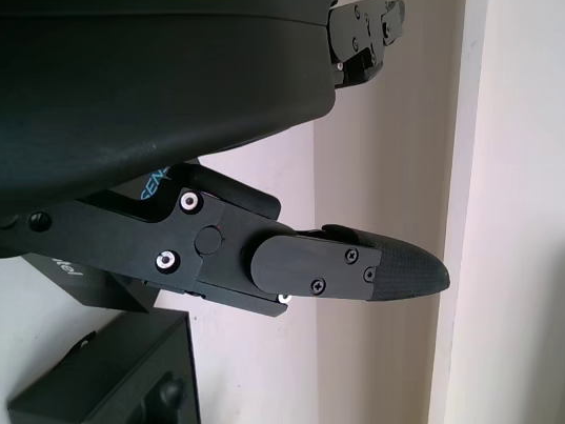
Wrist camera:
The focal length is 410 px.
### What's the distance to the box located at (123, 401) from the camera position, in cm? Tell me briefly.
The distance between the lens and the box located at (123, 401) is 13 cm.

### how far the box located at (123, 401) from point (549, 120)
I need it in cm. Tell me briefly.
From the box located at (123, 401) to point (549, 120) it is 43 cm.

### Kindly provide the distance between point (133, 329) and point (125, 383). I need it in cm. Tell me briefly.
The vector from point (133, 329) to point (125, 383) has a length of 3 cm.

